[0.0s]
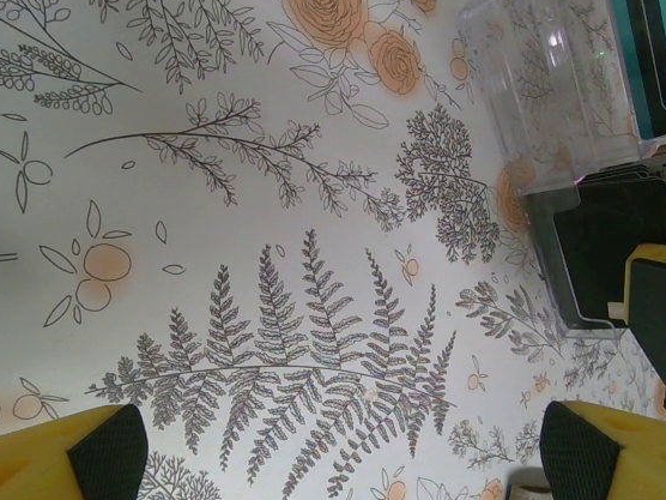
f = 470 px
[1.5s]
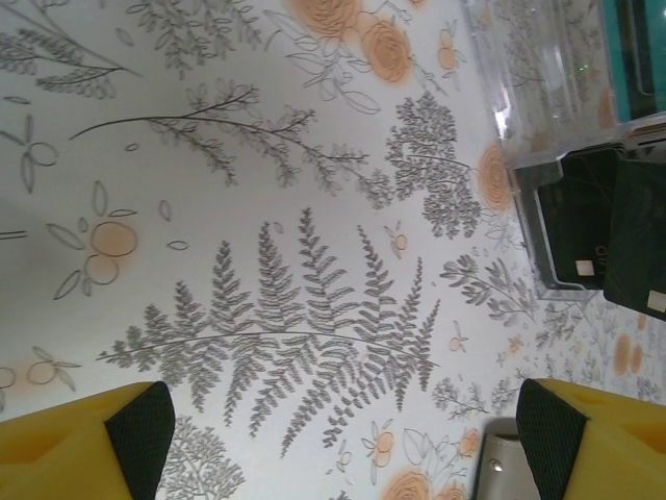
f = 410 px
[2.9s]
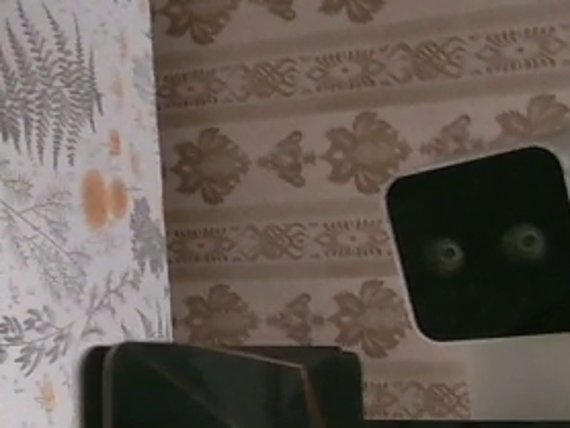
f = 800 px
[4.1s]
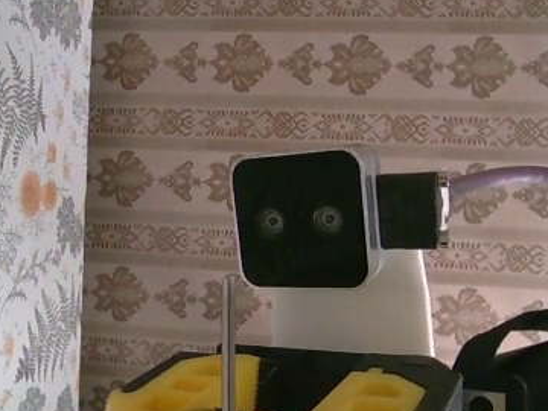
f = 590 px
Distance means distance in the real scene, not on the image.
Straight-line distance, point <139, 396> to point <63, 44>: 506 millimeters.
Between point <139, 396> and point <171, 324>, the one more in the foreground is point <139, 396>.
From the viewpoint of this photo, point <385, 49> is 696 millimeters away.
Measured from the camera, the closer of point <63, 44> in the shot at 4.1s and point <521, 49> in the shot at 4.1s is point <63, 44> in the shot at 4.1s.
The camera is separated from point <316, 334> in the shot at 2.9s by 715 millimeters.
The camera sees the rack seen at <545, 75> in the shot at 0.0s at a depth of 276 millimeters.
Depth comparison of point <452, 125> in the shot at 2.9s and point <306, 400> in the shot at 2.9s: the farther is point <452, 125> in the shot at 2.9s.
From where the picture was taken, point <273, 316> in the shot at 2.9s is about 721 millimeters away.
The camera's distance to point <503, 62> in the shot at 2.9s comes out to 678 millimeters.
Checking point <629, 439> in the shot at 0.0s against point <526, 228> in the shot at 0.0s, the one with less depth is point <629, 439> in the shot at 0.0s.
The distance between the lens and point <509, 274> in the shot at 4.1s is 695 millimeters.
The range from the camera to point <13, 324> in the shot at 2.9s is 414 millimeters.
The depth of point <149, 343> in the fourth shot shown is 709 millimeters.
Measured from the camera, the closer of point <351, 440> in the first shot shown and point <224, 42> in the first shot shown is point <224, 42> in the first shot shown.
